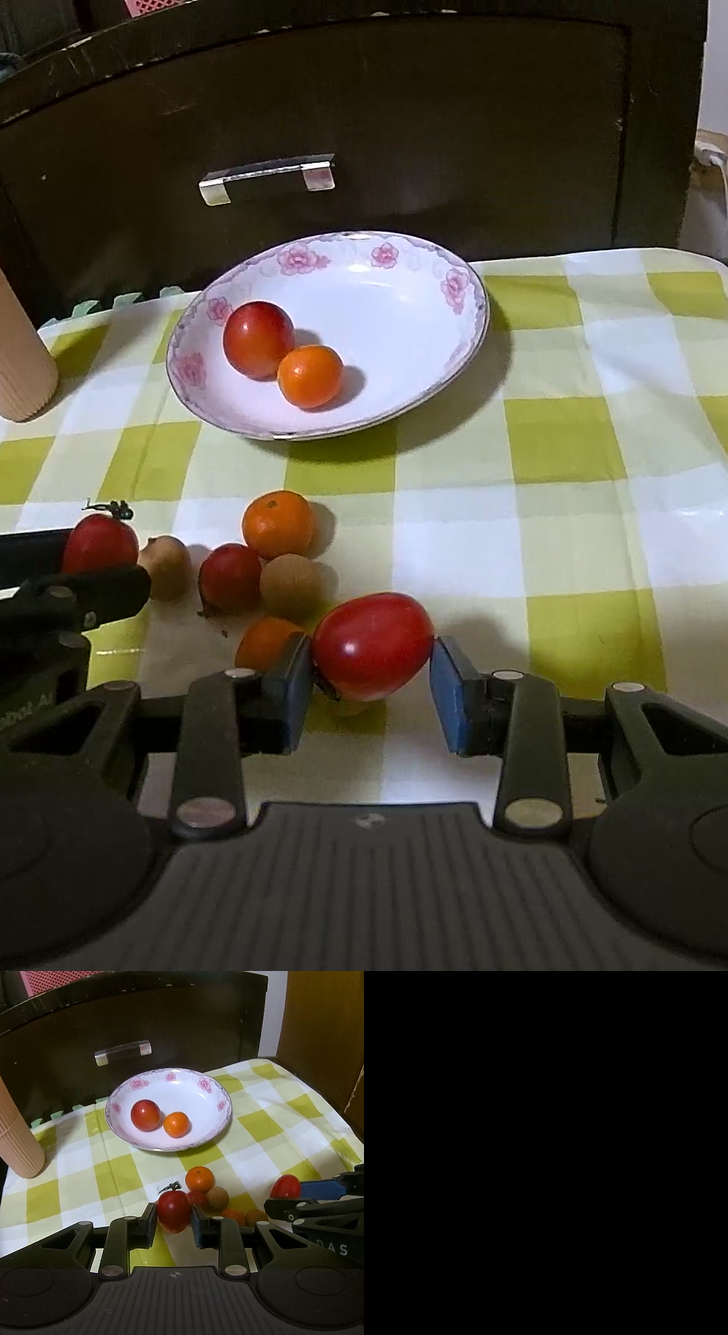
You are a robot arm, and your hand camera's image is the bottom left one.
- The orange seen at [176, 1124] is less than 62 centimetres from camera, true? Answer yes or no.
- Yes
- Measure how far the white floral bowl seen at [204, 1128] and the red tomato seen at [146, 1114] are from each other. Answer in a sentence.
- The segment joining the white floral bowl seen at [204, 1128] and the red tomato seen at [146, 1114] has a length of 8.5 centimetres.
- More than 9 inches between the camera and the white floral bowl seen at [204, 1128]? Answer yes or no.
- Yes
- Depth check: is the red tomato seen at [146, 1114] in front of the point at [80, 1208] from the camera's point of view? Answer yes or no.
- No
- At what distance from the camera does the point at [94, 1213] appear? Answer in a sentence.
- The point at [94, 1213] lies at roughly 22.7 centimetres from the camera.
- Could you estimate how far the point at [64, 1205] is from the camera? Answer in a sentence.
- The point at [64, 1205] sits 23.1 centimetres from the camera.
